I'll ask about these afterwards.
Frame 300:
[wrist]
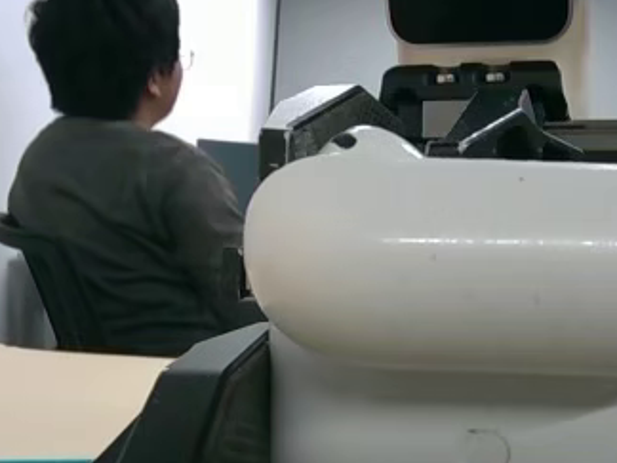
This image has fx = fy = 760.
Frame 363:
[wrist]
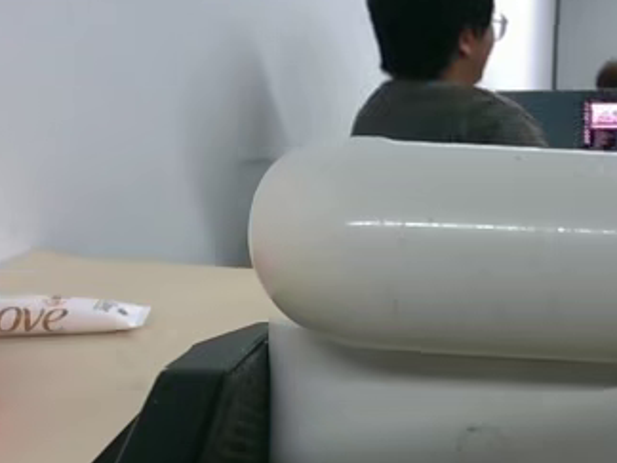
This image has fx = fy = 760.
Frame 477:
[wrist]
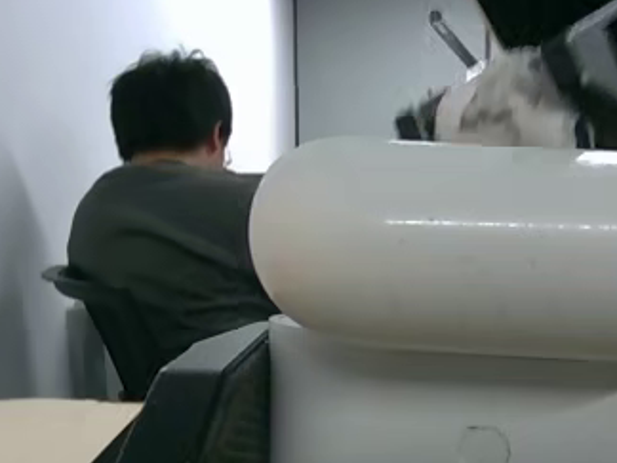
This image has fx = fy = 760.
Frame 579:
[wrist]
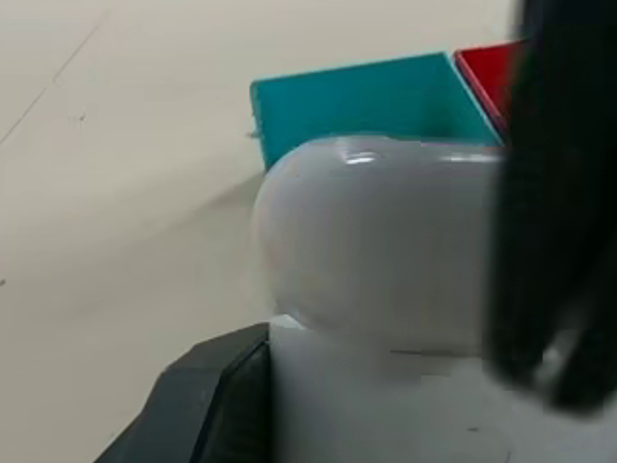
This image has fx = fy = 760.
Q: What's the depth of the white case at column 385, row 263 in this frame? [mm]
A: 77
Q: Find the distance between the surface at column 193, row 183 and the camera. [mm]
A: 314
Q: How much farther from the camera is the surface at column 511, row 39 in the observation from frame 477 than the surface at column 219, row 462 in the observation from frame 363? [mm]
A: 96
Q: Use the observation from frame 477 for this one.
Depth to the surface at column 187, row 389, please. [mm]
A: 80
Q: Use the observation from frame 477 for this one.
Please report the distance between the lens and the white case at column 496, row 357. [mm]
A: 83
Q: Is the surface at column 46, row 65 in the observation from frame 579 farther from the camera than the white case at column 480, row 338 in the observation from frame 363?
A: yes
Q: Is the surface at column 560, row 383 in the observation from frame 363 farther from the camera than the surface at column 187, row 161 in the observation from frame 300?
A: no
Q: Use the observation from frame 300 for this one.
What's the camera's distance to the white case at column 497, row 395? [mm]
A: 81
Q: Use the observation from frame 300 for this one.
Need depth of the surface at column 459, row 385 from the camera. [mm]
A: 82
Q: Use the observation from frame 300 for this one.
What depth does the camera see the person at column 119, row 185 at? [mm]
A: 1006
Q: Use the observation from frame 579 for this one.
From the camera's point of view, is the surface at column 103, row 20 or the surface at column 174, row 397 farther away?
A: surface at column 103, row 20
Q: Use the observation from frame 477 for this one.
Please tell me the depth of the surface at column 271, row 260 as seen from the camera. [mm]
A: 83
